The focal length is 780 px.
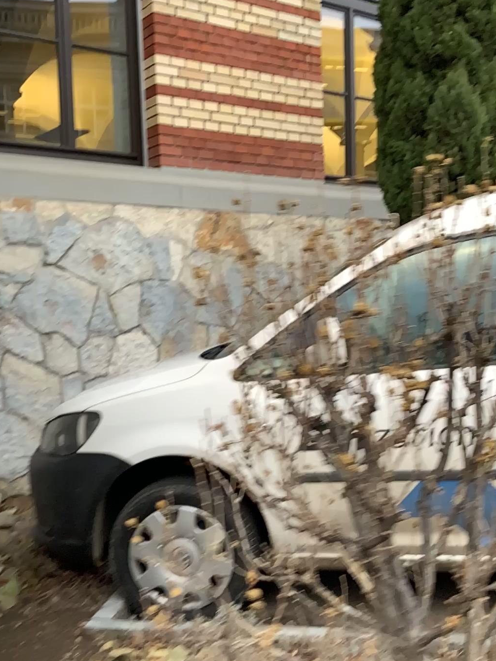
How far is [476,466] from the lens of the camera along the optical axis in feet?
4.56

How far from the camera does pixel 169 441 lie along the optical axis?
3.09 meters

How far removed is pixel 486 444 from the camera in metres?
1.44

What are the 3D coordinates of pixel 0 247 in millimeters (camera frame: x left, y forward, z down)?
(1557, 4958, -519)

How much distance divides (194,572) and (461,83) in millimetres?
4051

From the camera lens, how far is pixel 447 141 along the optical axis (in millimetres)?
4926

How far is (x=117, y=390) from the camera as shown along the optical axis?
10.6 ft

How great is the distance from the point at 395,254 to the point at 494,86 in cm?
404

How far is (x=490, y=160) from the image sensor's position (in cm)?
499

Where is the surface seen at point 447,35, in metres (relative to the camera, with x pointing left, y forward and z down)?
(-1.26, 4.99, -1.87)

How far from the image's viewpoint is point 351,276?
1419mm

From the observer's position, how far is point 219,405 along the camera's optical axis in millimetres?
3021

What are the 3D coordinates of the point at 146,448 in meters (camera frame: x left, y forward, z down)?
(0.41, 3.12, 0.48)

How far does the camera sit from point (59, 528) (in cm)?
334
